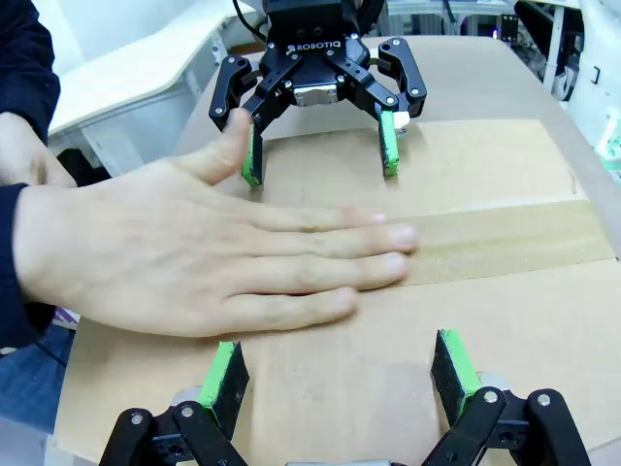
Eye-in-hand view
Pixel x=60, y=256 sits 12 cm from the camera.
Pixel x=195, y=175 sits 17 cm from the camera.
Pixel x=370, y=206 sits 22 cm from the camera.
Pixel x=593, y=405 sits 11 cm from the camera.
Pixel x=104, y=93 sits 77 cm from the camera.
